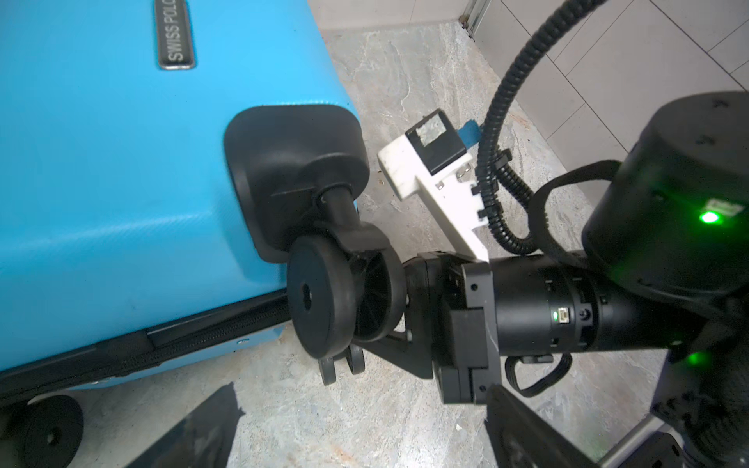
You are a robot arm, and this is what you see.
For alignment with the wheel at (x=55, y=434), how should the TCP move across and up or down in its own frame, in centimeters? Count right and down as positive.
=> [-25.0, 13.6]
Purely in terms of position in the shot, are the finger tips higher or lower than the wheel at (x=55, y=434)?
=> higher
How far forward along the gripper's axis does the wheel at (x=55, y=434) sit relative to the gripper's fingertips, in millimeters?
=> 67
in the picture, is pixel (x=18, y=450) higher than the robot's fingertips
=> no
